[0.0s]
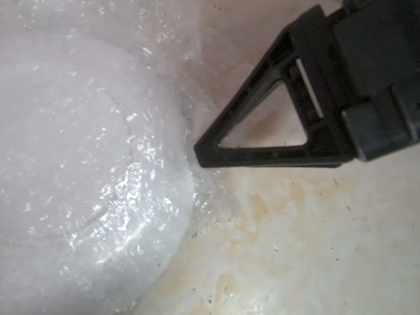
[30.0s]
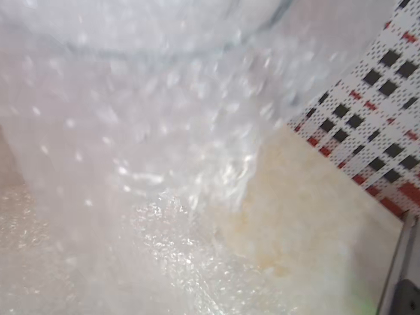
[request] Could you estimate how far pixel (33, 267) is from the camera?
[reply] 199 mm.
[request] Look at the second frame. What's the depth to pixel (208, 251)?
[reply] The camera is 309 mm from pixel (208, 251).
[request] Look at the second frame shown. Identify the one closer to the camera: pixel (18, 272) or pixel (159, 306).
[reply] It looks like pixel (18, 272) is nearer.
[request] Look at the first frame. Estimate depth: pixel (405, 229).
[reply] About 279 mm from the camera.
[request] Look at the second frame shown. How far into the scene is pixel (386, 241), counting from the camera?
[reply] It's about 511 mm away.
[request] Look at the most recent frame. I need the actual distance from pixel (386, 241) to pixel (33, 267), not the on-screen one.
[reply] 508 mm
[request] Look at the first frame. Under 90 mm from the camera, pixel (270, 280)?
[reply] No
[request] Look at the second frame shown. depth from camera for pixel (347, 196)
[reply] It's about 559 mm away.
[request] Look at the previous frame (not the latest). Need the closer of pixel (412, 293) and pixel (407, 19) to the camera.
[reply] I'd say pixel (407, 19).
